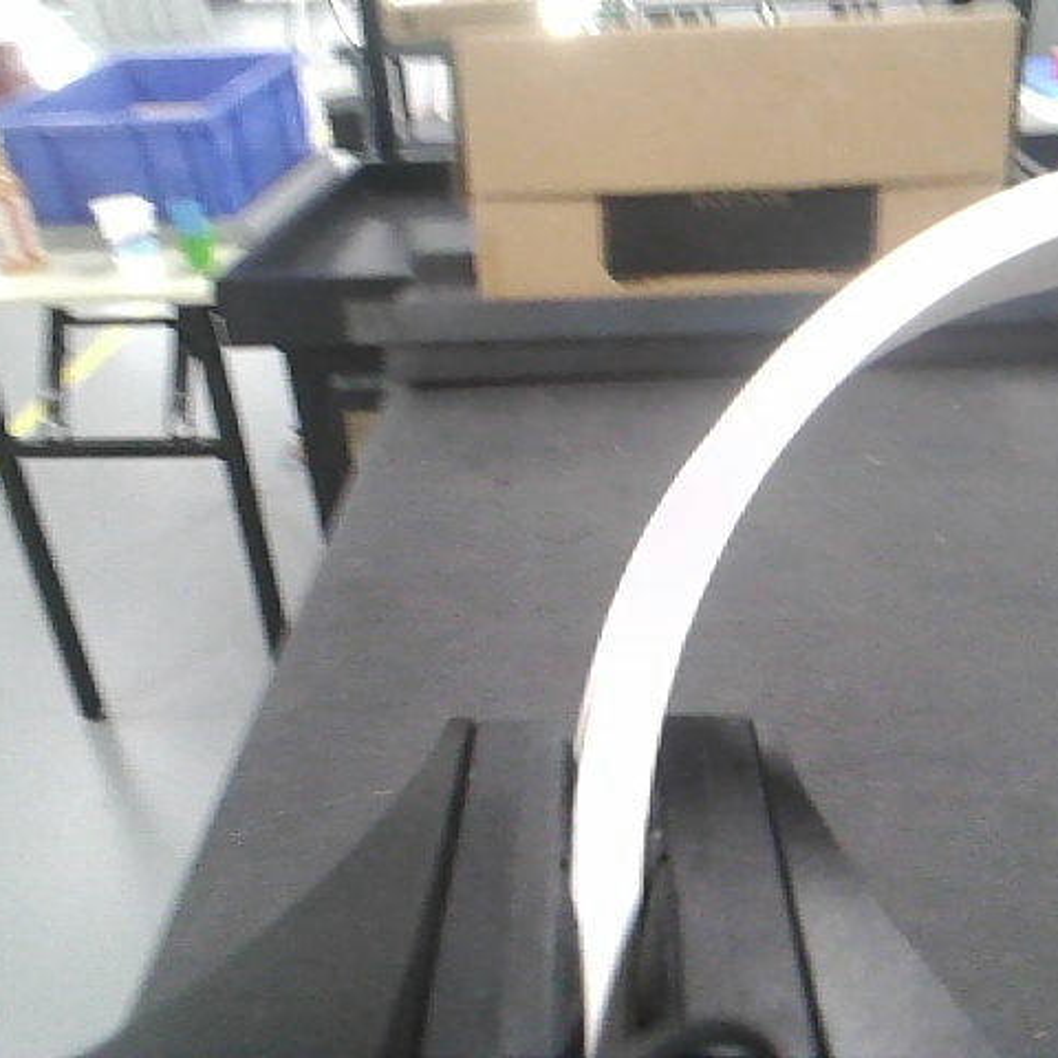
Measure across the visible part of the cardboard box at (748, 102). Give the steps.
True span ≈ 45.5 cm
Opposite edges: (464, 115), (1013, 90)
Span in pixels = sqrt((1013 - 464)^2 + (115 - 90)^2) = 550 px
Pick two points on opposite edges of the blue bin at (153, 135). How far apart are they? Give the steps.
True span ≈ 45.2 cm
Opposite edges: (6, 142), (306, 128)
Span in pixels = sqrt((306 - 6)^2 + (142 - 128)^2) = 300 px
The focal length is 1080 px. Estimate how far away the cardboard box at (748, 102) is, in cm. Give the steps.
Depth = focal length * true span / span in pixels = 1080 * 45.5 / 550 = 89.3 cm
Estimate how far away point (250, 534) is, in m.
1.599
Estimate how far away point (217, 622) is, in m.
1.979
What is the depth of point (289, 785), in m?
0.570
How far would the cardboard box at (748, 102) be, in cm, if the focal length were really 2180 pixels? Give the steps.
Depth = focal length * true span / span in pixels = 2180 * 45.5 / 550 = 180.3 cm
